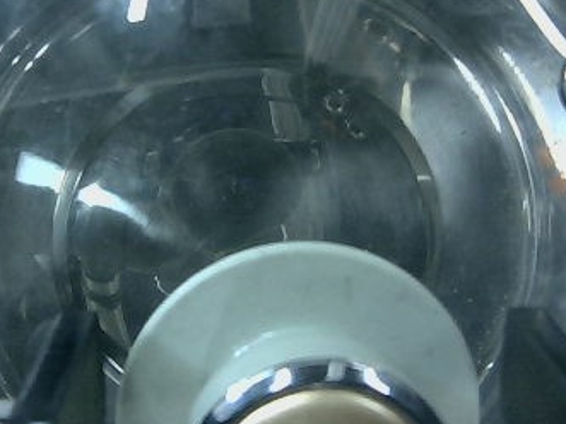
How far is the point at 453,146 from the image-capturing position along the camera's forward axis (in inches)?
10.54

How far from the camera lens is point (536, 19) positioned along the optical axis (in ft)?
0.579

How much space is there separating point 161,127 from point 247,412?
0.154 meters

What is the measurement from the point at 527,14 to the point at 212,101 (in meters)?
0.116

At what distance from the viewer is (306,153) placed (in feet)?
0.885

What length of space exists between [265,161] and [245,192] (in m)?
0.013

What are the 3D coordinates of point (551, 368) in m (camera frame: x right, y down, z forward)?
(0.042, 0.024, 0.130)

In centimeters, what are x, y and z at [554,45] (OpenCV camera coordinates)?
(6.0, -3.7, 17.8)

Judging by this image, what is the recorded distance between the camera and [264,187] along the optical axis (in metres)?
0.271

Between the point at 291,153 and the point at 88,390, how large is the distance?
150 mm

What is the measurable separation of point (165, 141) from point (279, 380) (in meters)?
0.153

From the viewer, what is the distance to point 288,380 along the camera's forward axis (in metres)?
0.127

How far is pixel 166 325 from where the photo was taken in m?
0.147

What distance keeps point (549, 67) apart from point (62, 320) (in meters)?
0.119

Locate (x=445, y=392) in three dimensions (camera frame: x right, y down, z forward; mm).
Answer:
(28, 32, 145)

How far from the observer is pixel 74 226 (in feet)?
0.875

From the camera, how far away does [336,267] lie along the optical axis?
145 mm

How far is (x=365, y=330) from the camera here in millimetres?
138
